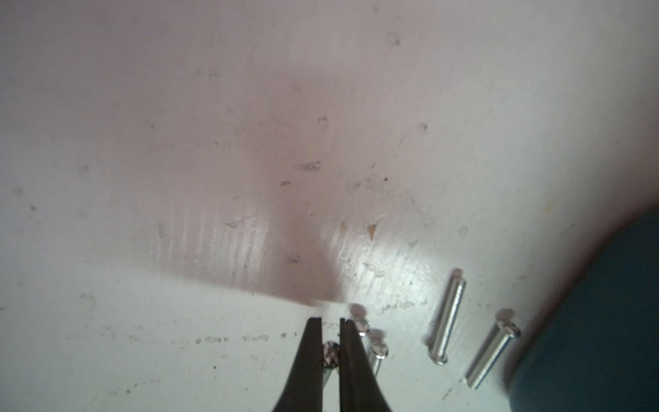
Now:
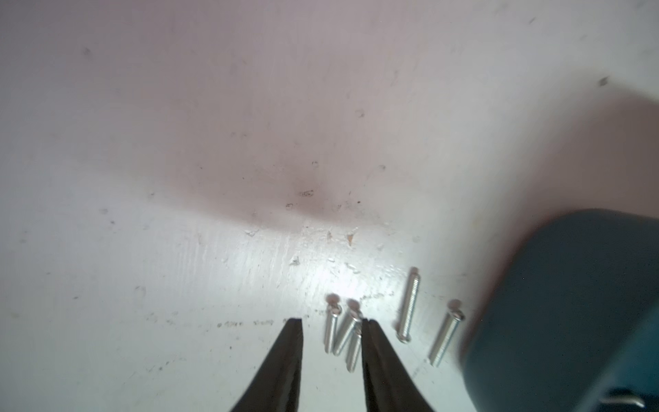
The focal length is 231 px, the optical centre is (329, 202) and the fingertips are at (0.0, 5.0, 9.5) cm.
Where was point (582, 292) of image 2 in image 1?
out of view
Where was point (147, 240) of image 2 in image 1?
[87, 234]
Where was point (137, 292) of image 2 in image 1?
[84, 301]
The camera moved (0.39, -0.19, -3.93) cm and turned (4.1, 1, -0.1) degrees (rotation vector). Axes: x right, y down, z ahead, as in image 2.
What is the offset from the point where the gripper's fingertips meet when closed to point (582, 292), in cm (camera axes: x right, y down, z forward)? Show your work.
In image 1: out of view, so can't triangulate
Depth by eye: about 10.3 cm
Right of the camera: about 11.4 cm
Down from the camera: about 3.8 cm
Offset = (right, down, depth) - fingertips = (11.4, 3.8, 10.3) - (0.0, 5.0, 9.5) = (11.4, -1.2, 0.8) cm
If I closed now, would that point be between the fingertips? no
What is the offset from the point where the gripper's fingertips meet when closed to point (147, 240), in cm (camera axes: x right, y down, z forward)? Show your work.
In image 1: (87, 234)
Lens distortion: small
Corrected for the turn = (87, 234) rotated by (-4.1, -1, 0.1) degrees = (75, 251)
Parallax in x = 75 - 147 = -72 px
Pixels from centre = 75 - 329 = -254 px
Depth = (focal length * move right - pixels from centre * move ahead) / parallax = (231 * 0.39 - (-254) * (-3.93)) / (-72) = (90.09 - 998.22) / (-72) = -908.13 / (-72) = 12.6 cm
Right of the camera = (x - centre x) * depth / focal length = (147 - 329) * 12.6 / 231 = -9.9 cm
Down from the camera = (y - centre y) * depth / focal length = (240 - 202) * 12.6 / 231 = 2.1 cm
Offset = (right, down, depth) - fingertips = (-9.9, 2.1, 12.6) - (0.0, 5.0, 9.5) = (-9.9, -2.9, 3.1) cm
If I closed now, would that point be between the fingertips? no
